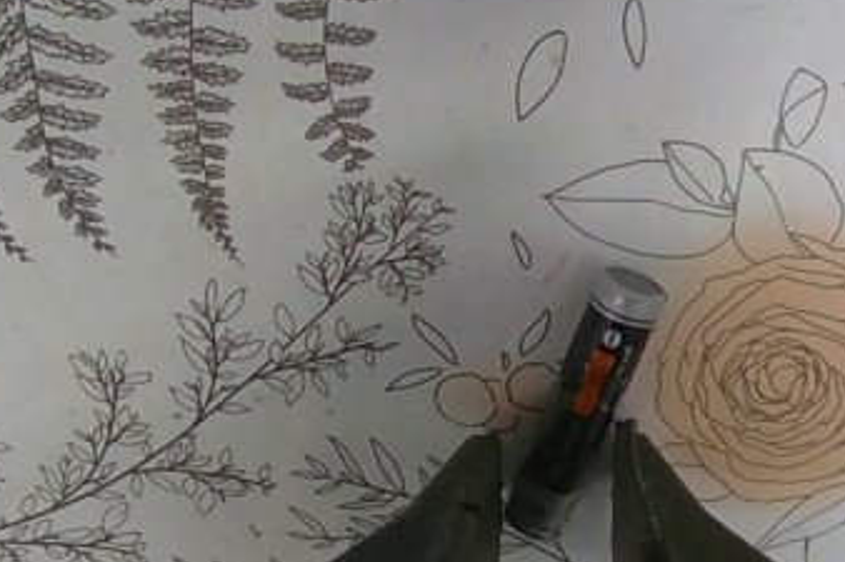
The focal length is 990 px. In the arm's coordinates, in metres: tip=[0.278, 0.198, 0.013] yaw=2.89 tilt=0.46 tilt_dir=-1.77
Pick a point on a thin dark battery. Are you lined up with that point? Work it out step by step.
Thin dark battery: pixel (623, 310)
Going straight down, the gripper lands at: (556, 459)
Gap right in the picture ≈ 0.010 m
Gap up in the picture ≈ 0.026 m
Picture right, in the arm's axes = (cos(yaw), sin(yaw)) = (cos(2.89), sin(2.89)) = (-0.969, 0.249)
Picture up, in the arm's axes = (-sin(yaw), cos(yaw)) = (-0.249, -0.969)
Move = gap right * picture right + gap up * picture up = 0.010 * (-0.969, 0.249) + 0.026 * (-0.249, -0.969) = (-0.016, -0.023) m
New position = tip + move = (0.278, 0.198) + (-0.016, -0.023) = (0.262, 0.175) m
Distance to move = sqrt((-0.016)^2 + (-0.023)^2) = 0.028 m
Lined up (within 0.02 m)? 0.028 >= 0.02, so no
